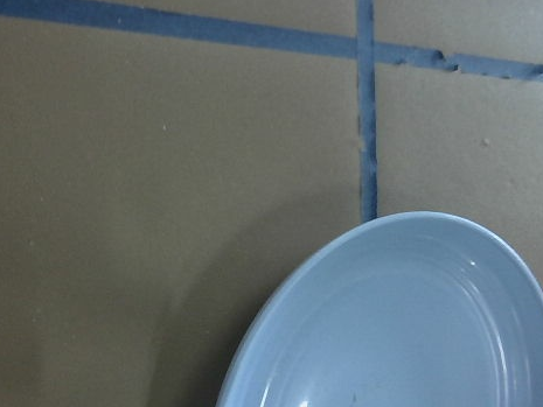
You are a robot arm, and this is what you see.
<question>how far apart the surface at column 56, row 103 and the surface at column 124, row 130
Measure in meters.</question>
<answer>0.025 m</answer>
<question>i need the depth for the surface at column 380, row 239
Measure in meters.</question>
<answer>0.233 m</answer>
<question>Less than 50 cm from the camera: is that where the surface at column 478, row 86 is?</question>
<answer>yes</answer>
